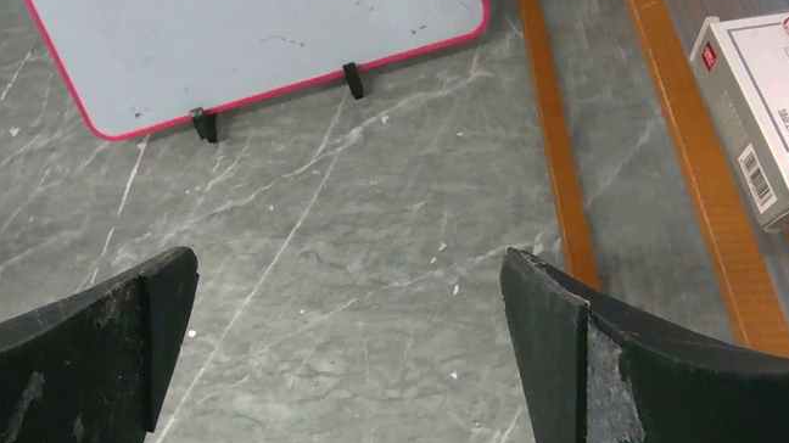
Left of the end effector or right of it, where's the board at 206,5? Left.
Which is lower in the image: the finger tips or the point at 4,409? The point at 4,409.
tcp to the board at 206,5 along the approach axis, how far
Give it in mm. Roughly 374 millimetres.
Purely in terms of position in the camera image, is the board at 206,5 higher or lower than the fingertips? Higher.
